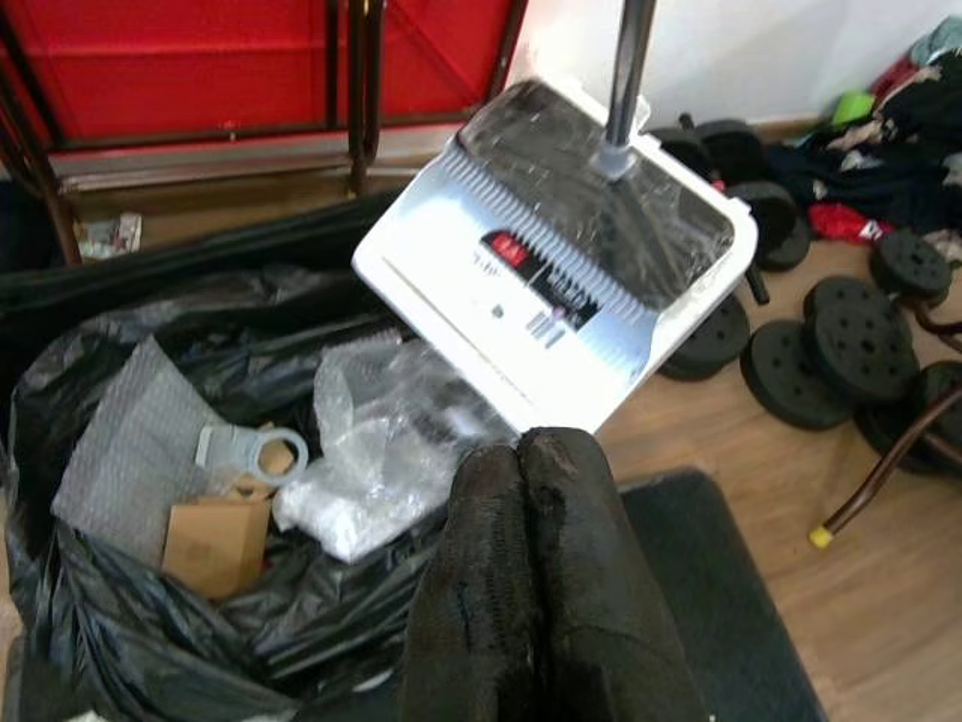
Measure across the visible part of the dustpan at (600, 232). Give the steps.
Actual span ≈ 25.6 cm
Edge pixels: (479, 111), (695, 327)
Span in pixels = √((695 − 479)² + (327 − 111)²) = 305 px
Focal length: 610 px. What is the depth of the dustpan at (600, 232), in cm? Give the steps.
Distance = focal length × actual span / span in pixels = 610 × 25.6 / 305 = 51.2 cm
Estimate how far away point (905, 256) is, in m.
1.243
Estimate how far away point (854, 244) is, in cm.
131.3
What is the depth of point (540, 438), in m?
0.086
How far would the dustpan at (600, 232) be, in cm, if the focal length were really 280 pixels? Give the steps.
Distance = focal length × actual span / span in pixels = 280 × 25.6 / 305 = 23.5 cm
